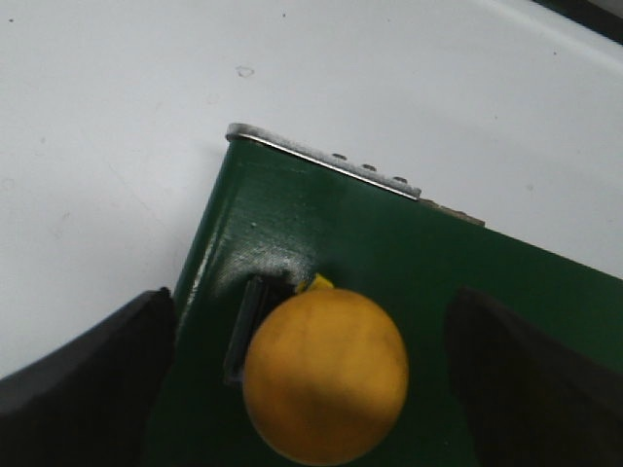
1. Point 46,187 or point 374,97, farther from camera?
Point 374,97.
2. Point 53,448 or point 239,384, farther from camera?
Point 239,384.
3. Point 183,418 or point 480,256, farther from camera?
Point 480,256.
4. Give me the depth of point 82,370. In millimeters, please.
79 millimetres.
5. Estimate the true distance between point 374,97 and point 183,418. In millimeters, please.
193 millimetres.
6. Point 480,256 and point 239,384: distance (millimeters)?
110 millimetres.
